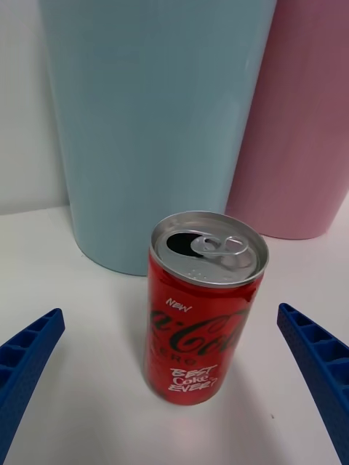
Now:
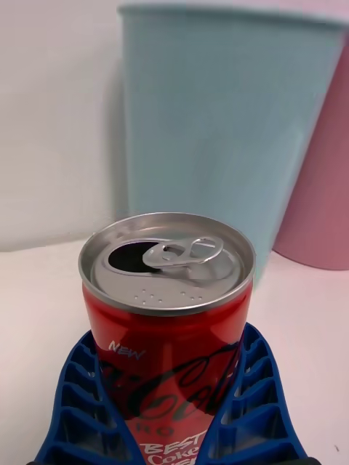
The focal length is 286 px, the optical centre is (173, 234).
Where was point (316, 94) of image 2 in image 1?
[256, 18]
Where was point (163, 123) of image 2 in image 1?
[77, 51]
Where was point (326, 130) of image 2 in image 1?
[281, 78]
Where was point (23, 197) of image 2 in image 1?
out of view
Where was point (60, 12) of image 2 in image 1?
out of view
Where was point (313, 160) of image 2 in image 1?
[268, 114]
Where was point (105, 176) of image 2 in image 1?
[43, 135]
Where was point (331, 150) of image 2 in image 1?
[287, 100]
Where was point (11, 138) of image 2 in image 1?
out of view
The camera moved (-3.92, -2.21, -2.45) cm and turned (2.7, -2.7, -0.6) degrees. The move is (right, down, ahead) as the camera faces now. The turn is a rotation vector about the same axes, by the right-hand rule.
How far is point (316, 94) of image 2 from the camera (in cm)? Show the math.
In image 1: (256, 18)
Lens distortion: small
Corrected for the turn = (256, 18) rotated by (-2.7, 2.7, 0.6) degrees = (270, 36)
Parallax in y = 36 − 94 = -58 px
Pixels from centre = 36 − 234 = -198 px
Depth = (focal length × move down − pixels from centre × move ahead) / parallax = (286 × (-2.21) − (-198) × (-2.45)) / (-58) = (-632.06 − 485.1) / (-58) = -1117.16 / (-58) = 19.3 cm
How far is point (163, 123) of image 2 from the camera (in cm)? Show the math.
In image 1: (77, 51)
Lens distortion: small
Corrected for the turn = (77, 51) rotated by (-2.7, 2.7, 0.6) degrees = (96, 71)
Parallax in x = 96 − 163 = -67 px
Pixels from centre = 96 − 173 = -77 px
Depth = (focal length × move right − pixels from centre × move ahead) / parallax = (286 × (-3.92) − (-77) × (-2.45)) / (-67) = (-1121.12 − 188.65) / (-67) = -1309.77 / (-67) = 19.5 cm
